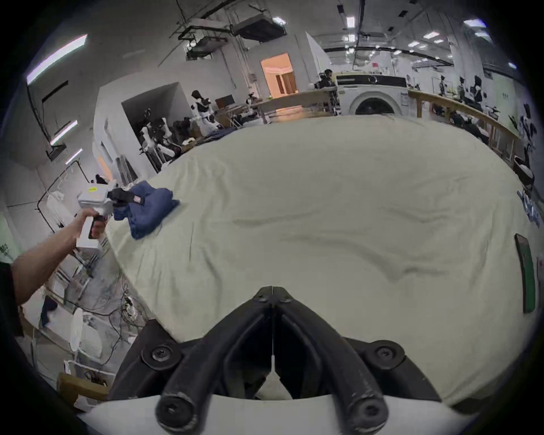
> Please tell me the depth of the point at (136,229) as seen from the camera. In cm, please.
35.3 cm.
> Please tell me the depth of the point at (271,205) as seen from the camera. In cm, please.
28.5 cm.
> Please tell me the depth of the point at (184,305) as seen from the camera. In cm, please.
18.5 cm.
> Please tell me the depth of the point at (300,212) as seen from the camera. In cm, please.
25.2 cm.
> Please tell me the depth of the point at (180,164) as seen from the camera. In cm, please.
76.7 cm.
